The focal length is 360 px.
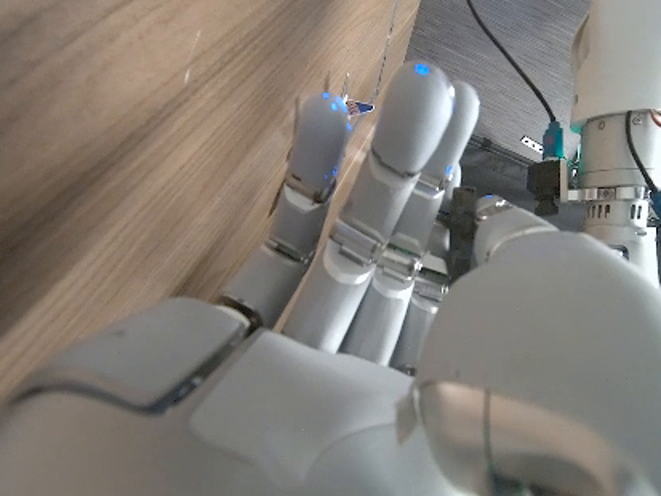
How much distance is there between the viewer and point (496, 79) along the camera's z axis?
1805 millimetres

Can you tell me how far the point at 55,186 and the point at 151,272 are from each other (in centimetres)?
8.1

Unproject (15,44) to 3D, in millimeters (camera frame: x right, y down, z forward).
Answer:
(-89, -54, 125)

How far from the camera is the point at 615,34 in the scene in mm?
234

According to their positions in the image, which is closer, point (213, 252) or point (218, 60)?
point (218, 60)

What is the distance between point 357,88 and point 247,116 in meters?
0.290

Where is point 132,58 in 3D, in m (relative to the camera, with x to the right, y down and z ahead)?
(-0.076, -0.069, 0.162)

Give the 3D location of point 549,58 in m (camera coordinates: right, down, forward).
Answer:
(1.119, -0.892, 1.714)

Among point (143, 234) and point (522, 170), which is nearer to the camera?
point (143, 234)

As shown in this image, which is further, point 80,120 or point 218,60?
point 218,60

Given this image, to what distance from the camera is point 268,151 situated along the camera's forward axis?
313 mm

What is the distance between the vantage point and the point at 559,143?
258mm

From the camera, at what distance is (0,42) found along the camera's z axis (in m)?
0.121

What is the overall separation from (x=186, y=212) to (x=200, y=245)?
0.035 metres

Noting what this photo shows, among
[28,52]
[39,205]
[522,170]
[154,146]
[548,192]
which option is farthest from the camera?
[522,170]

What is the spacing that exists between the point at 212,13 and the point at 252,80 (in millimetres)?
56

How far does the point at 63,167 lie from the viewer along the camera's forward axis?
0.499 ft

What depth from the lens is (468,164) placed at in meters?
0.964

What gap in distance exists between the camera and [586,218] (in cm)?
24.2

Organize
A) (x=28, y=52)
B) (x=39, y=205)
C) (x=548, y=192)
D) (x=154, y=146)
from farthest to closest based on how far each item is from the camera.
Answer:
(x=548, y=192), (x=154, y=146), (x=39, y=205), (x=28, y=52)

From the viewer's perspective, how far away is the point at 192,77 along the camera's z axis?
0.198 metres

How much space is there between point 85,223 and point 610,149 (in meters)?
0.306

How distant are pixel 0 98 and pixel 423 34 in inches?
83.14
